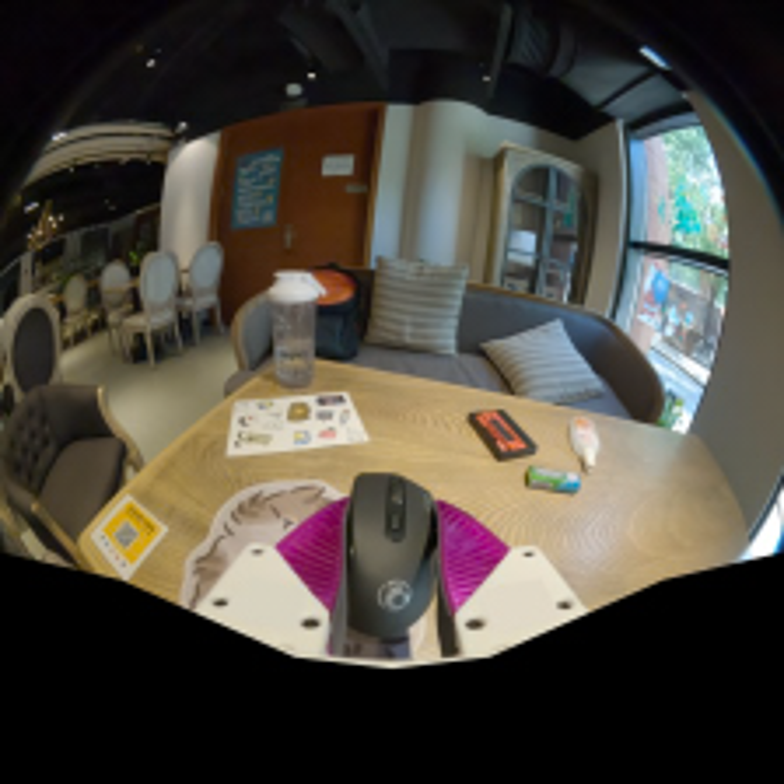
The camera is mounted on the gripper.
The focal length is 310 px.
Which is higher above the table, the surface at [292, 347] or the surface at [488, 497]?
It's the surface at [292, 347].

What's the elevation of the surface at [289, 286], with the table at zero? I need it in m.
It's 0.205 metres up.

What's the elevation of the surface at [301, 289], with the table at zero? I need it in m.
It's 0.199 metres up.

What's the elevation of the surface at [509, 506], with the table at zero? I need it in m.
It's 0.000 metres up.

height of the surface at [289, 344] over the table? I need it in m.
It's 0.096 metres up.

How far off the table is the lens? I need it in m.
The camera is at 0.300 metres.

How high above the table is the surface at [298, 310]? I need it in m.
It's 0.162 metres up.

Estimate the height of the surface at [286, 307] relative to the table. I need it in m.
Its height is 0.168 metres.

